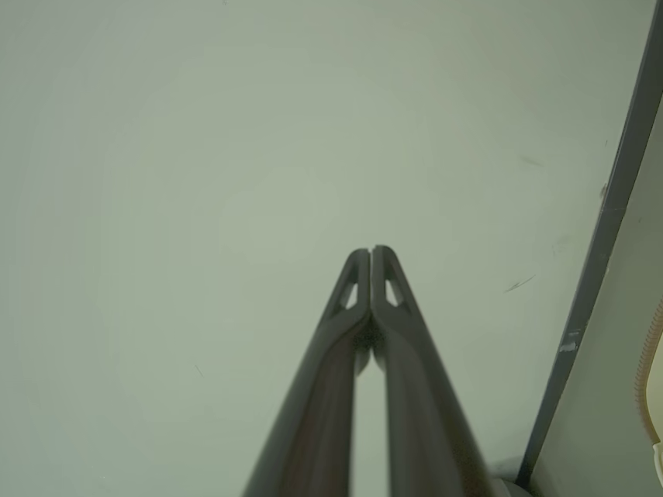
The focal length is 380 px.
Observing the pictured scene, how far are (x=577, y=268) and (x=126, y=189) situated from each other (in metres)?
0.751

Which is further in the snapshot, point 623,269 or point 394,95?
point 623,269

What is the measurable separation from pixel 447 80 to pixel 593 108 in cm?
22.1

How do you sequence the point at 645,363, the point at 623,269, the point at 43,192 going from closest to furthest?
the point at 645,363 → the point at 43,192 → the point at 623,269

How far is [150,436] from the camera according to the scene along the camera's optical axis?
852 millimetres

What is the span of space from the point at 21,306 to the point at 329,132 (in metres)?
0.549

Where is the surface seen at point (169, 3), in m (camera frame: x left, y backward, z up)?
(0.175, -0.420, 0.265)

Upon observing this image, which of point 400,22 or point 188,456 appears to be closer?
point 400,22

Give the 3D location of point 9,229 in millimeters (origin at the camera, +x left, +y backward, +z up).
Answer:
(442, -546, 26)

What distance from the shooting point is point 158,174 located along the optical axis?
1.724 feet

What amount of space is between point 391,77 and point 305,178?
17.7 centimetres

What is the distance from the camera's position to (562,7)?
0.440 metres

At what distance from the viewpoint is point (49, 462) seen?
866 millimetres

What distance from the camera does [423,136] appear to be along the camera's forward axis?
52.8 centimetres

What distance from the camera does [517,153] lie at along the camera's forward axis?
55.0 cm

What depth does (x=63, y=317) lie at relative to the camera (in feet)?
2.099

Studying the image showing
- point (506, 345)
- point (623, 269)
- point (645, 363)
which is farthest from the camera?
point (506, 345)

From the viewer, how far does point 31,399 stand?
739 millimetres

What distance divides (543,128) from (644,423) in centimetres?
39.5

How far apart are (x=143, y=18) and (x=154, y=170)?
179 mm

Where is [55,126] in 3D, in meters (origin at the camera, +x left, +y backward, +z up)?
(0.331, -0.474, 0.147)

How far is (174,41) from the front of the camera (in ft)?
1.447
